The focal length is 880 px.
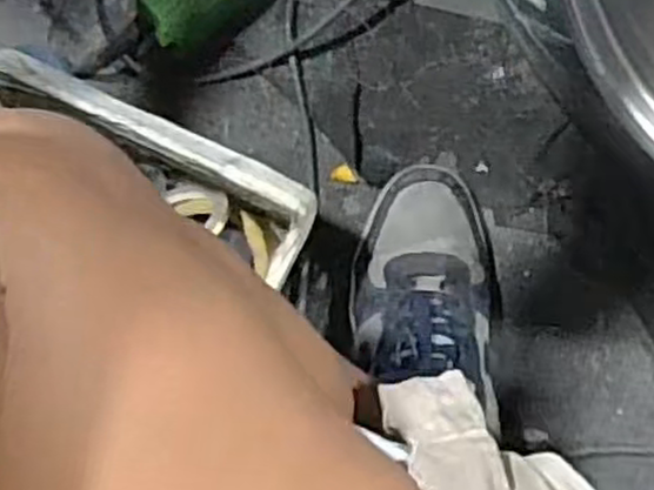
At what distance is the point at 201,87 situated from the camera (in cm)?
70.2

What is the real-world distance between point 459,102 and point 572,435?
0.27 m

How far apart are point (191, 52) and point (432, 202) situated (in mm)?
223

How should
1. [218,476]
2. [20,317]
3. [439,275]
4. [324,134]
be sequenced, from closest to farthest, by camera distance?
[20,317], [218,476], [439,275], [324,134]

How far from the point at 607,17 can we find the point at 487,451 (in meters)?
0.23

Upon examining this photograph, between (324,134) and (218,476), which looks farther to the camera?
(324,134)

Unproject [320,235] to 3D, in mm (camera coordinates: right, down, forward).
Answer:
(-3, -9, 699)

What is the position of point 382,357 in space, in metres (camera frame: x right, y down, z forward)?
(0.040, 0.076, 0.606)

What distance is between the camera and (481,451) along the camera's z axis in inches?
15.98

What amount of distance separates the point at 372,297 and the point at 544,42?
226mm

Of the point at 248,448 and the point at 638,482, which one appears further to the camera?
the point at 638,482

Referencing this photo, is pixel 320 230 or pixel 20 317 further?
pixel 320 230

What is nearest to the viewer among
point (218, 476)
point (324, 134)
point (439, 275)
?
point (218, 476)

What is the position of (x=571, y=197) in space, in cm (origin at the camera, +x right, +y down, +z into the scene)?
(18.6, -3.6, 65.0)

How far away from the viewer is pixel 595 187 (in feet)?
2.11

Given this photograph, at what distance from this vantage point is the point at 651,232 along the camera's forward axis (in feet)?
2.07

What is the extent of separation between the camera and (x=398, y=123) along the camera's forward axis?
0.68m

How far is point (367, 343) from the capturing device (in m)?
0.64

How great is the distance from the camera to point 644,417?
0.64 m

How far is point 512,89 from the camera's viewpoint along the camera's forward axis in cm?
66.0

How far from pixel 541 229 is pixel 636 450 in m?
0.18

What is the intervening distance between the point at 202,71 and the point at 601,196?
0.33m

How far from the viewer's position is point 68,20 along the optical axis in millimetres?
735
